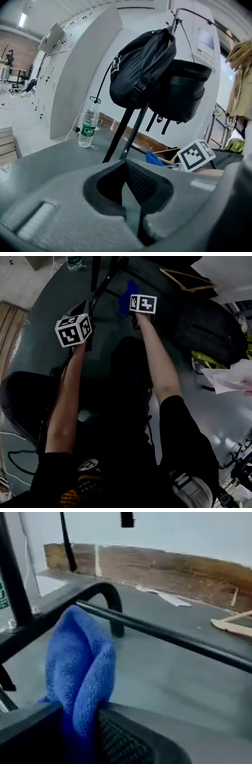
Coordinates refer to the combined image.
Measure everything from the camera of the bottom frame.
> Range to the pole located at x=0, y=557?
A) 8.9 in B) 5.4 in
B) 5.4 in
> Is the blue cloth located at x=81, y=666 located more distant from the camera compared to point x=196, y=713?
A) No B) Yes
A) No
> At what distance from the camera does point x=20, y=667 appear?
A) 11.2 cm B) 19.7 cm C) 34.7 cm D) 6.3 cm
C) 34.7 cm
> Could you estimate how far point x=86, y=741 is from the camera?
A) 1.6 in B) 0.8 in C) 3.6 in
C) 3.6 in
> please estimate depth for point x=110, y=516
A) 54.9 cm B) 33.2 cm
A) 54.9 cm
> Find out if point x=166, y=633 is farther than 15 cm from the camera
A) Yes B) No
A) Yes
